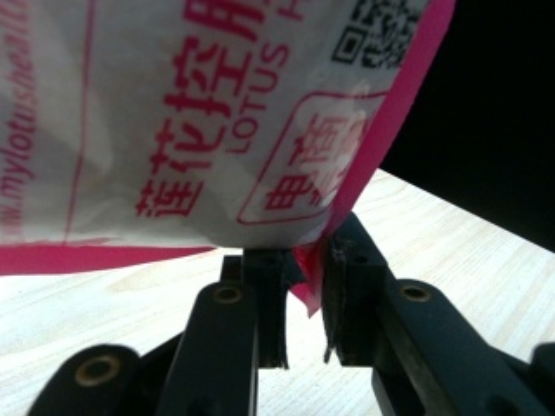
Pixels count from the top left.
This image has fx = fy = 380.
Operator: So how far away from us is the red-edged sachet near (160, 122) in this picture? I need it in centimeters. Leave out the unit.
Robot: 5.3
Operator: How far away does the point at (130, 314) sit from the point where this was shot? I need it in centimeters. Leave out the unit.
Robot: 18.6
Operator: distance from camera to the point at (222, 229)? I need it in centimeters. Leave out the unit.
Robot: 7.2
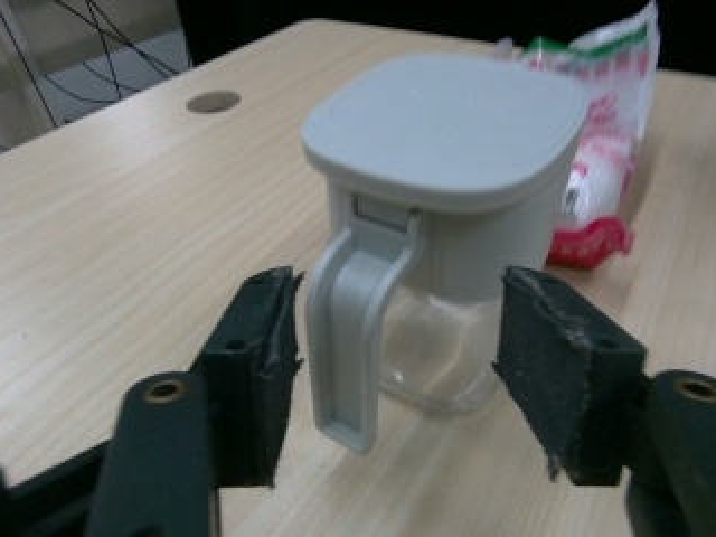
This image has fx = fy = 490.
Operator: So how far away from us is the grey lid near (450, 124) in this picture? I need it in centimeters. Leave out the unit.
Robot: 14.3
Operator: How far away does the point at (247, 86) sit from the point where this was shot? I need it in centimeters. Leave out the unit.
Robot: 47.0
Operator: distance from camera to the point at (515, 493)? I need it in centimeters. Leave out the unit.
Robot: 17.4
